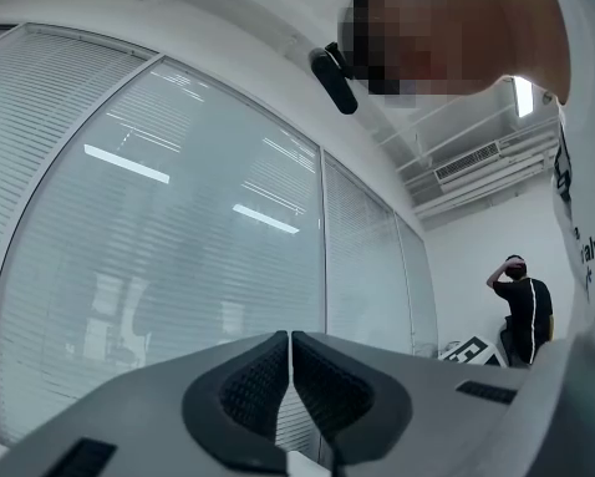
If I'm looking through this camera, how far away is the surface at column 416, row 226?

It's about 88.1in away.

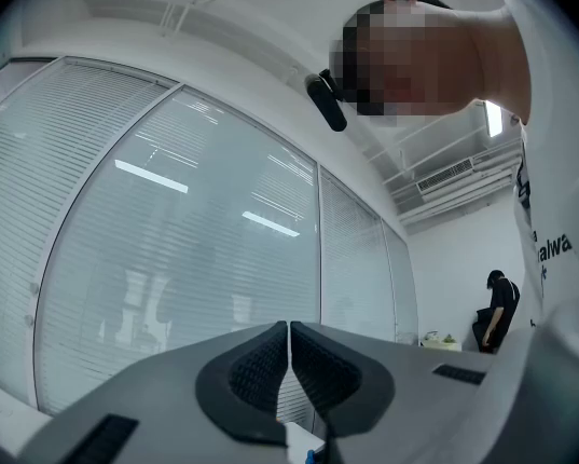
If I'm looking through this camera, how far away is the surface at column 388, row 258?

It's about 59.6in away.

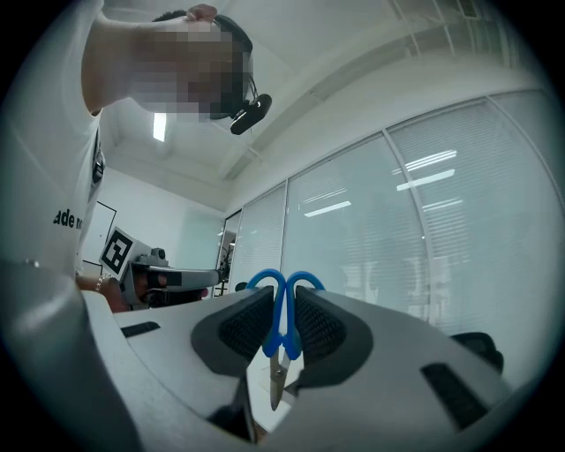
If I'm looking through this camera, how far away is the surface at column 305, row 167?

It's about 51.3in away.

